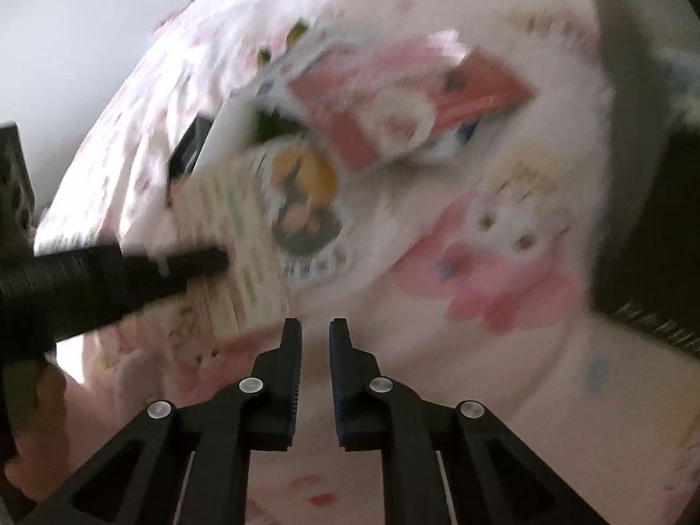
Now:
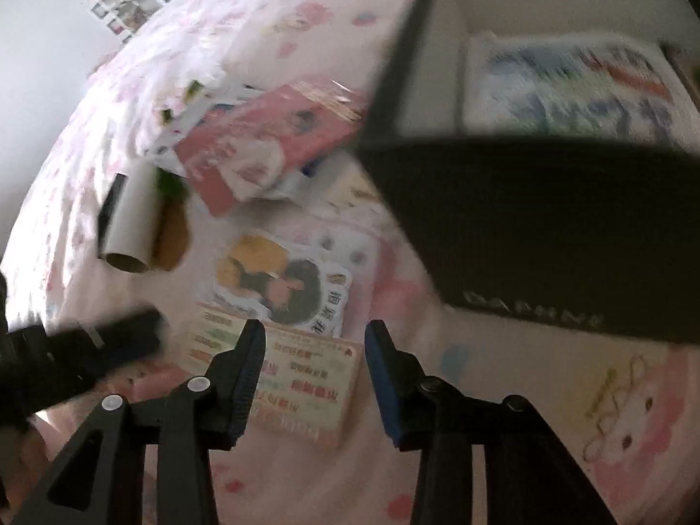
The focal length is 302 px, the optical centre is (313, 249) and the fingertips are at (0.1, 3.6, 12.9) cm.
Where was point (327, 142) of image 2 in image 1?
[485, 105]
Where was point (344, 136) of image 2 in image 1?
[505, 101]
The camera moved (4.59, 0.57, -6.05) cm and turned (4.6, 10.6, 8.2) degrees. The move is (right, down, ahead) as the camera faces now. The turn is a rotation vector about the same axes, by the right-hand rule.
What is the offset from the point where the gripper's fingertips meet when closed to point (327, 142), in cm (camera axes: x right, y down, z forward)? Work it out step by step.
In image 1: (485, 105)
Lens distortion: too large to triangulate
Depth by eye ~ 20.7 cm
Right of the camera ~ 1.0 cm
Down from the camera ~ -7.7 cm
Offset = (right, down, depth) - fingertips = (1.0, -7.7, 20.7) - (0.1, 3.6, 12.9) = (0.9, -11.3, 7.8) cm
Between the fingers? no
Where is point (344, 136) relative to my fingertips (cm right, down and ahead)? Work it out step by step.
In image 1: (505, 101)
Lens distortion: too large to triangulate
Depth by eye ~ 20.8 cm
Right of the camera ~ 2.3 cm
Down from the camera ~ -8.2 cm
Offset = (right, down, depth) - fingertips = (2.3, -8.2, 20.8) - (0.1, 3.6, 12.9) = (2.2, -11.8, 7.9) cm
Between the fingers? no
